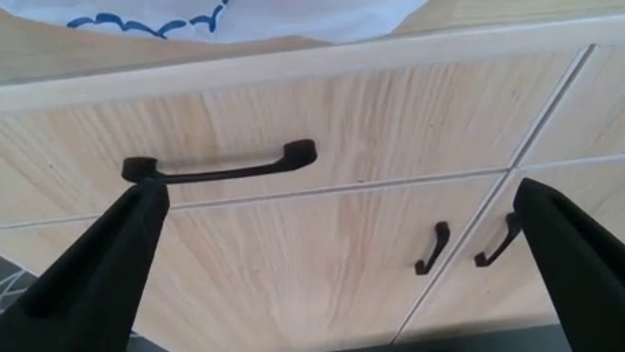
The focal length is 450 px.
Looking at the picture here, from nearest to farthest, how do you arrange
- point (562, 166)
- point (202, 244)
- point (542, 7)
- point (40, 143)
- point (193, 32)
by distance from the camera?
point (193, 32), point (542, 7), point (40, 143), point (562, 166), point (202, 244)

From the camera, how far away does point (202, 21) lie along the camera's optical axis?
0.190m

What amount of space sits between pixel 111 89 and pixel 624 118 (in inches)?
13.38

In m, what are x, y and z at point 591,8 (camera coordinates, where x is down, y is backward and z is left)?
(-0.088, -0.248, -0.147)

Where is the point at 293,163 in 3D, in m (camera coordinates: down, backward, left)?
(-0.008, -0.305, 0.012)

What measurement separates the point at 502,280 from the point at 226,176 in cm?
50.3

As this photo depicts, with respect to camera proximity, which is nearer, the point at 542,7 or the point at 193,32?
the point at 193,32

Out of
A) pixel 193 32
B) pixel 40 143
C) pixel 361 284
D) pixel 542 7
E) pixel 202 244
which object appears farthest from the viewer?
pixel 361 284

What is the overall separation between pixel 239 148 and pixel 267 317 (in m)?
0.428

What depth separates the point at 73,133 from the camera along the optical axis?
0.904 feet

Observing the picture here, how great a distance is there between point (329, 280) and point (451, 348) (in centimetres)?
59.2

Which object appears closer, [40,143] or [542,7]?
[542,7]

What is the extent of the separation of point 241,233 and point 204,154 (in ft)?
0.422

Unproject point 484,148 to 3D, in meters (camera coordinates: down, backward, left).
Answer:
(-0.020, -0.340, -0.127)

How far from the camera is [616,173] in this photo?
40.2cm

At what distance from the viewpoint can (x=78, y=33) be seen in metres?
0.253

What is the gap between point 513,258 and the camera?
22.56 inches

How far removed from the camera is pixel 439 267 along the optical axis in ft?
1.866

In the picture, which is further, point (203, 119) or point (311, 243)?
point (311, 243)

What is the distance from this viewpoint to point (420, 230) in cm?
45.8

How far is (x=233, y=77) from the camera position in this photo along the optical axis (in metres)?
0.251

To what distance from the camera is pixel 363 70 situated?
0.845ft

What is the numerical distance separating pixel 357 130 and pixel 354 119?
1.1cm
